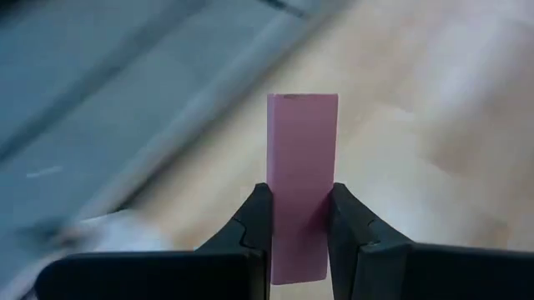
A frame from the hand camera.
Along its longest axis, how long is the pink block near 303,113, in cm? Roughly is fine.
7
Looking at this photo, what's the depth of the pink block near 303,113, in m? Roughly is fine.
0.09
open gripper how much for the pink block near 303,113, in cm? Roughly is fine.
2
